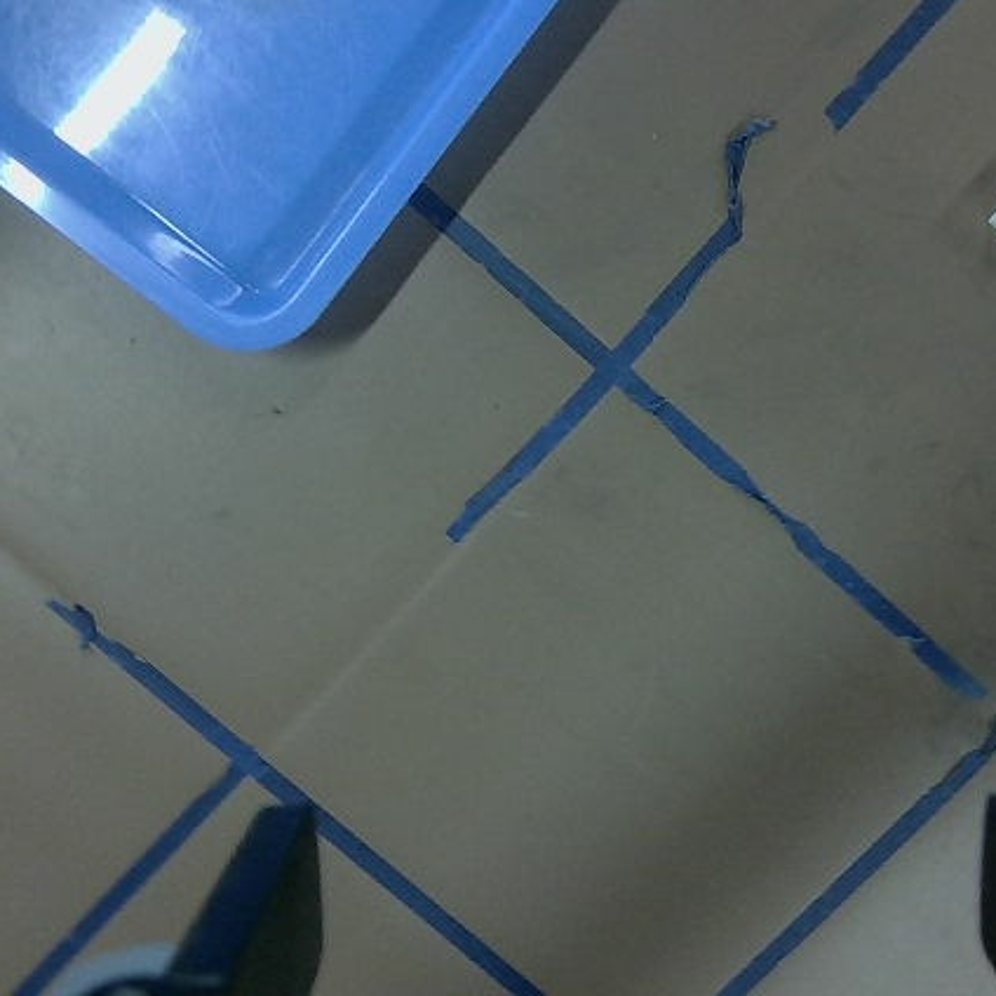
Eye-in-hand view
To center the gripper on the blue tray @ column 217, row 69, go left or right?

left

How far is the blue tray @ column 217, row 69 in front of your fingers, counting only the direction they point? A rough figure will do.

31 cm

